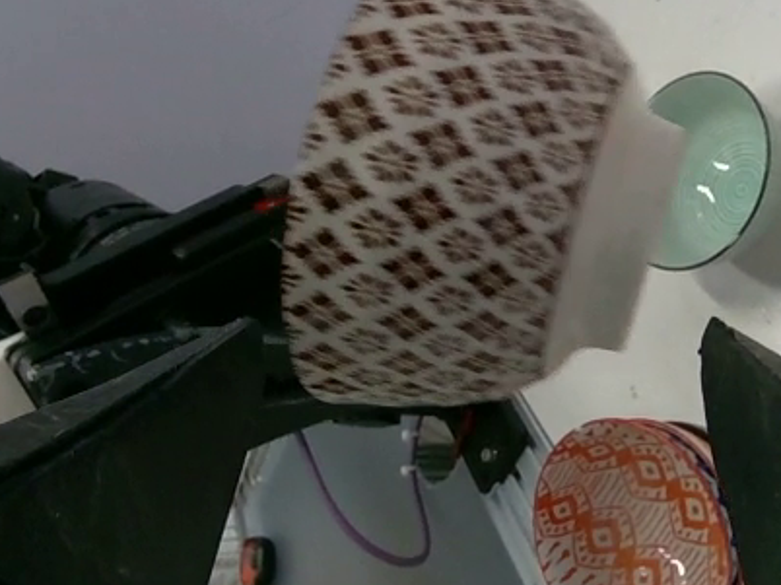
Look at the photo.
The side offset from the fingertips to the green bowl near (721,179) works out to 12.5 centimeters to the right.
Along where the gripper points, the separation between its tips and the green bowl near (721,179) is 22.7 centimeters.
